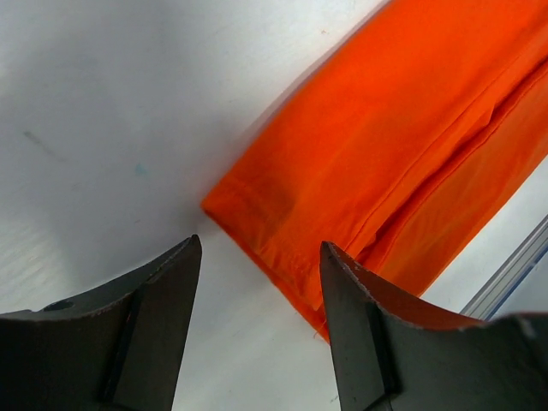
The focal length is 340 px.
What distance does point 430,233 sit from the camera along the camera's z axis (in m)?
0.258

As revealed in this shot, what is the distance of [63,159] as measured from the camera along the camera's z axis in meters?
0.118

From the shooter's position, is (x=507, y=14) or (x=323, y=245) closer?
(x=323, y=245)

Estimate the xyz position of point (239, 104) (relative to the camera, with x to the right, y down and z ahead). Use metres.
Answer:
(-0.015, -0.045, 0.146)

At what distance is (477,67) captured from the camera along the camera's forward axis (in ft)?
0.710

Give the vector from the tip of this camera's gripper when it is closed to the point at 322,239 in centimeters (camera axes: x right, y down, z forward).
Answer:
(3.4, 0.0, 4.3)

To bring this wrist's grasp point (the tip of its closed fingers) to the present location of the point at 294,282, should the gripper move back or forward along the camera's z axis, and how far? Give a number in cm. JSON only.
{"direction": "forward", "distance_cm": 3.7}

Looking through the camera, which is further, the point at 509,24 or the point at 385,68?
the point at 509,24

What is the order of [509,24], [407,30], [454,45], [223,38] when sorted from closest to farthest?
[223,38] < [407,30] < [454,45] < [509,24]

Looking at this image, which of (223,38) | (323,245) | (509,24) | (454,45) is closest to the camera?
(223,38)

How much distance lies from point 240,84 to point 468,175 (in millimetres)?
199

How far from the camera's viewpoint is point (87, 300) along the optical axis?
79 millimetres

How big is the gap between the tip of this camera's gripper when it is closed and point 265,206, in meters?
0.023

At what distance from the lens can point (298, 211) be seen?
0.576 ft

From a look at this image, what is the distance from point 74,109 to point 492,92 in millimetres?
253

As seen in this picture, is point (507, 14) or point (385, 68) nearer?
point (385, 68)

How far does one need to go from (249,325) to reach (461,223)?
197mm

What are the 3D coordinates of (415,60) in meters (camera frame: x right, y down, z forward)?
(0.080, -0.082, 0.185)

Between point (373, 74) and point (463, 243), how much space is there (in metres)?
0.198

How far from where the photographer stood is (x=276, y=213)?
168 mm

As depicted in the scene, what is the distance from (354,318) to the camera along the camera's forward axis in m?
0.088

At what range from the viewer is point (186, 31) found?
0.124 m

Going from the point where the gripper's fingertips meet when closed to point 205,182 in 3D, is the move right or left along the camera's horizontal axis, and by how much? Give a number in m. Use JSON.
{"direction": "left", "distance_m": 0.024}

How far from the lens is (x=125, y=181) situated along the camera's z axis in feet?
0.433

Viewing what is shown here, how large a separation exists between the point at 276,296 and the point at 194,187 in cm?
9.2

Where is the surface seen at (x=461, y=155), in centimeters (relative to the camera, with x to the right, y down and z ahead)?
(13.5, -3.7, 23.8)

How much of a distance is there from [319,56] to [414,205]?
122 millimetres
